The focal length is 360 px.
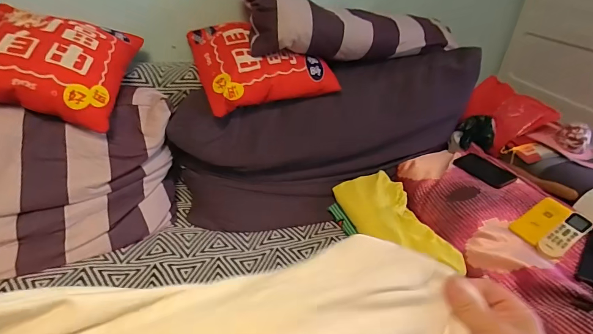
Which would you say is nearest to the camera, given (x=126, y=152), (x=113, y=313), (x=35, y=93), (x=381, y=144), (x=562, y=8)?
(x=113, y=313)

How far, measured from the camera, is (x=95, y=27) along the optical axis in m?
0.911

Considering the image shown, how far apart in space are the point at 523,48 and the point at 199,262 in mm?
1389

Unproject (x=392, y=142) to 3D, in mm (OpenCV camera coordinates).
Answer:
(278, -72, 1042)

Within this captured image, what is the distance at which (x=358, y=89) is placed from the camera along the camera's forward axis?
1017mm

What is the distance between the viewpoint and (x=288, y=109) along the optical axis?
972 millimetres

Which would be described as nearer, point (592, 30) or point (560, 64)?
point (592, 30)

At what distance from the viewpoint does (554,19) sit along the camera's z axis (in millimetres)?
1236

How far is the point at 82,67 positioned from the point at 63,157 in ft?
0.700

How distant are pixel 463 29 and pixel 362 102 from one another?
126.5cm

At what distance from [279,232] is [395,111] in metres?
0.474

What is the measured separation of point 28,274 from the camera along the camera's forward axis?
76.7cm

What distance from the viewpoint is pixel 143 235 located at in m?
0.904

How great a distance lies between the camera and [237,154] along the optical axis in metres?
0.976

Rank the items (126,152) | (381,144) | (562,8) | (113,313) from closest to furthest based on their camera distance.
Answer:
(113,313) < (126,152) < (381,144) < (562,8)

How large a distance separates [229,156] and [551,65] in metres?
1.167

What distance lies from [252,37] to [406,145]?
53.5 centimetres

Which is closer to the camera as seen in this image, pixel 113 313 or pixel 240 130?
pixel 113 313

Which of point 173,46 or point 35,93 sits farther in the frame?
point 173,46

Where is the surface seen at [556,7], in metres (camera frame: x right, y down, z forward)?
(0.888, -0.546, 1.222)

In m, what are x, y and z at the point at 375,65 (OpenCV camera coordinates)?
(0.221, -0.286, 1.005)

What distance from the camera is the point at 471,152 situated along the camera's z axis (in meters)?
1.101

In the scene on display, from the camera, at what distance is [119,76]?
0.894m
